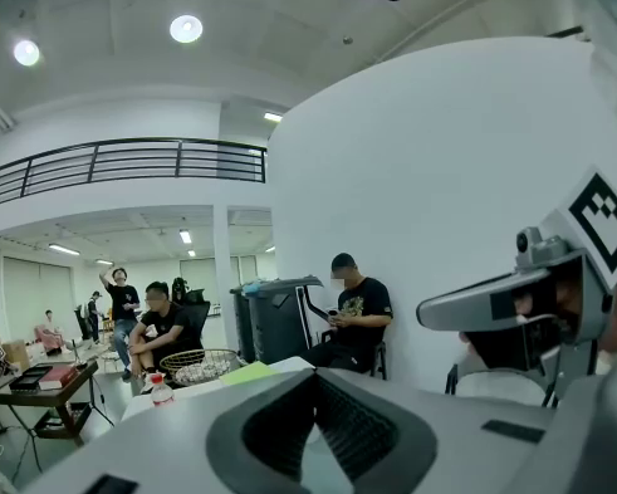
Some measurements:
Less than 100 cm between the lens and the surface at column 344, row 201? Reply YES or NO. NO.
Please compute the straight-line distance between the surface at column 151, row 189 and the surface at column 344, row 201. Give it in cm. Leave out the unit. 284.2
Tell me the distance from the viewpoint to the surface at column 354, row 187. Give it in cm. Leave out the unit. 162.3
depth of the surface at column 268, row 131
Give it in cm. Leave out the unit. 514.2
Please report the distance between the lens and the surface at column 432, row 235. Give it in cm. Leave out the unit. 107.1
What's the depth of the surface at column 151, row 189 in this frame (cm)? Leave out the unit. 242.3
